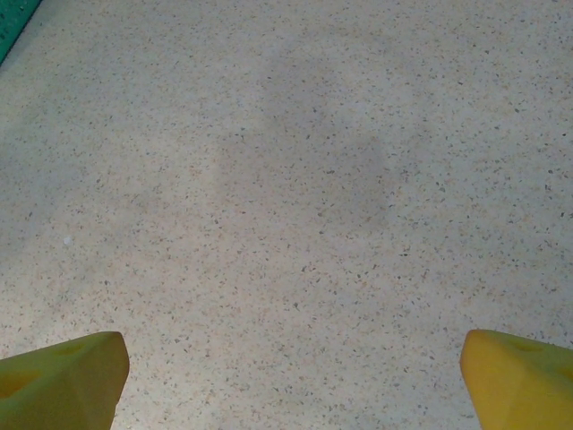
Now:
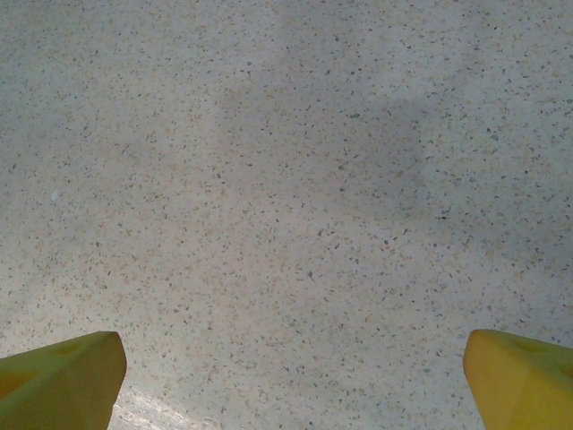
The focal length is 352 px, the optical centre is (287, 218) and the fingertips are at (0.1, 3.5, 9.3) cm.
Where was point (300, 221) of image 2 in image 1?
[286, 260]
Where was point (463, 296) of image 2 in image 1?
[423, 319]
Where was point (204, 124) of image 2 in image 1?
[204, 178]
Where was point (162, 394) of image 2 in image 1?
[163, 419]
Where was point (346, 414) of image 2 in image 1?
[328, 428]
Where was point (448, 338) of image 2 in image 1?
[413, 356]
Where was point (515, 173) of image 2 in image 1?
[459, 217]
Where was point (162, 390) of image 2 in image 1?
[163, 415]
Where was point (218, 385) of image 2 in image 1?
[215, 408]
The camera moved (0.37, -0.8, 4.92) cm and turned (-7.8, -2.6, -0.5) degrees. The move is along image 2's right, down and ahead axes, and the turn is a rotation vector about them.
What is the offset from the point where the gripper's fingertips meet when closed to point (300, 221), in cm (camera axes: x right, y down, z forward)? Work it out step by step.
Match in image 1: (286, 260)
Lens distortion: small
Without the rotation = (286, 260) rotated by (7.8, 2.6, 0.5) degrees = (302, 212)
Parallax in y = 212 - 221 = -9 px, too small to triangulate
Depth ≈ 26.7 cm
Right of the camera = (x - centre x) · depth / focal length = (300 - 287) · 26.7 / 352 = 1.0 cm
Down from the camera = (y - centre y) · depth / focal length = (221 - 218) · 26.7 / 352 = 0.2 cm
Offset = (right, down, depth) - fingertips = (1.0, 0.2, 26.7) - (0.1, 3.5, 9.3) = (0.9, -3.3, 17.4) cm
Between the fingers? no
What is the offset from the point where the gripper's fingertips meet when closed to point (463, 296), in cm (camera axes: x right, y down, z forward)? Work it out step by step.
Match in image 1: (423, 319)
Lens distortion: small
Without the rotation = (423, 319) rotated by (7.8, 2.6, 0.5) degrees = (437, 271)
Parallax in x = 437 - 463 = -26 px
Pixels from centre = 437 - 287 = 150 px
Depth = (focal length · move right - pixels from centre · move ahead) / parallax = (352 · 0.37 - 150 · 4.92) / (-26) = (130.24 - 738) / (-26) = -607.76 / (-26) = 23.4 cm
Right of the camera = (x - centre x) · depth / focal length = (463 - 287) · 23.4 / 352 = 11.7 cm
Down from the camera = (y - centre y) · depth / focal length = (296 - 218) · 23.4 / 352 = 5.2 cm
Offset = (right, down, depth) - fingertips = (11.7, 5.2, 23.4) - (0.1, 3.5, 9.3) = (11.6, 1.7, 14.1) cm
Between the fingers? no
